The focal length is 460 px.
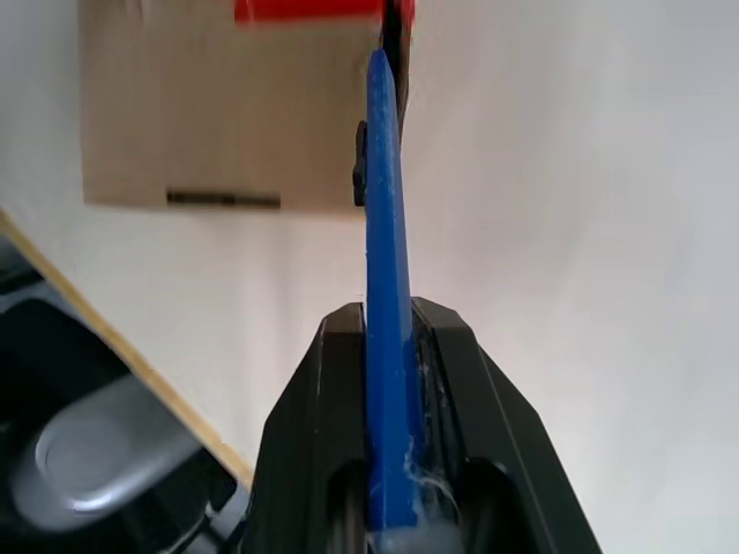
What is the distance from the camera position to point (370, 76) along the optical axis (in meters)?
0.10

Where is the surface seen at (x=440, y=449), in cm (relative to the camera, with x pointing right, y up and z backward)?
(1.0, -2.3, -6.0)

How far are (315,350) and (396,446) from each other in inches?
0.77

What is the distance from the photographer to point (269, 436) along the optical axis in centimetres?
6.1

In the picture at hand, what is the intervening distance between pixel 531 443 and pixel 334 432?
26 millimetres

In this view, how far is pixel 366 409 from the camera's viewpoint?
62 millimetres

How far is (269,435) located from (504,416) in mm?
32

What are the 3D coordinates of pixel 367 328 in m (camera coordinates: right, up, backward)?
(0.001, -0.008, -0.072)

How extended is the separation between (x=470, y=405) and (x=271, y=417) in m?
0.03

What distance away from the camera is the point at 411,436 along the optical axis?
0.06 meters

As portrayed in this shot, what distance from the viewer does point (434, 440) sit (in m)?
0.06

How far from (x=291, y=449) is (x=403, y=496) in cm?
1.6

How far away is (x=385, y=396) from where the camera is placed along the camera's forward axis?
0.206ft

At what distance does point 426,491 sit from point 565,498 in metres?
0.02

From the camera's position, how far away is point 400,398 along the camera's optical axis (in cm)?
6.3

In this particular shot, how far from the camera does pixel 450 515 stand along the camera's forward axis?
5.9cm

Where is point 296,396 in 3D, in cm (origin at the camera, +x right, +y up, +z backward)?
(-1.0, -1.7, -6.6)

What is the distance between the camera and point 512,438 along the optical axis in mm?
60
